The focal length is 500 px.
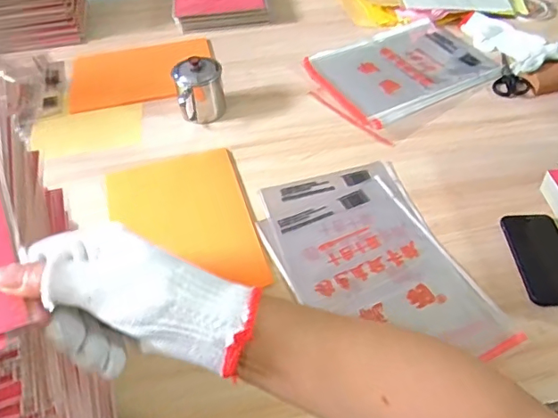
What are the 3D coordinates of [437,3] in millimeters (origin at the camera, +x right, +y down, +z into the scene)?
(390, -508, 1217)

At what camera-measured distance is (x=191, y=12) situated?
3.976 ft

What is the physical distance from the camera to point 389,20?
1.190m

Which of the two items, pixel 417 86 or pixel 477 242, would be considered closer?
pixel 477 242

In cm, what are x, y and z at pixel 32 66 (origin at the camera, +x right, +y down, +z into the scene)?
(-54.9, -31.8, 112.0)

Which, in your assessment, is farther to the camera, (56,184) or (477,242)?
(56,184)

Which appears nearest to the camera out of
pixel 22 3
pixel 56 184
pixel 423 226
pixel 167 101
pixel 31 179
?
pixel 31 179

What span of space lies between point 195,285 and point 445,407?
160mm

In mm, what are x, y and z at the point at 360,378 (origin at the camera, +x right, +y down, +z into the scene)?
(48, 98, 294)

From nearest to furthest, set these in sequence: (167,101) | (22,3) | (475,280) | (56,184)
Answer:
(475,280) < (56,184) < (167,101) < (22,3)

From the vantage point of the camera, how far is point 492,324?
2.084 ft

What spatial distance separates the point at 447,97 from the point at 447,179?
0.201 metres

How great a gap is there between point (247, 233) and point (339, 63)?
0.489 m

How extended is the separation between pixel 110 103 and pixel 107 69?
0.125 metres

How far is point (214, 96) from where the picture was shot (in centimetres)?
95.0

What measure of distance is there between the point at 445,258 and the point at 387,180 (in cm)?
17.4

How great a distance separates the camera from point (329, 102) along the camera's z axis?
3.222 ft

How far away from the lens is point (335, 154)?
870 mm

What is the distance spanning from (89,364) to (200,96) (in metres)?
0.717

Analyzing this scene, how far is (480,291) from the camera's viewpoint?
663 millimetres

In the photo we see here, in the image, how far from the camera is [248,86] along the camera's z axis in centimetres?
105.5

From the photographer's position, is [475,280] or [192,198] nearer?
[475,280]

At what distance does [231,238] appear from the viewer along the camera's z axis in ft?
2.496
